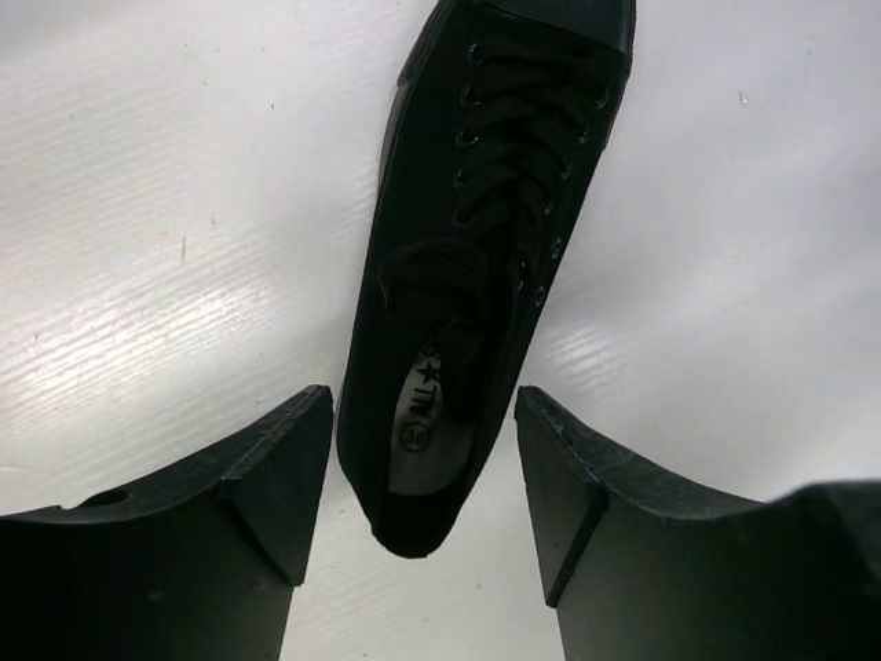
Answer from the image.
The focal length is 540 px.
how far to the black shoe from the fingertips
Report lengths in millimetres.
128 mm
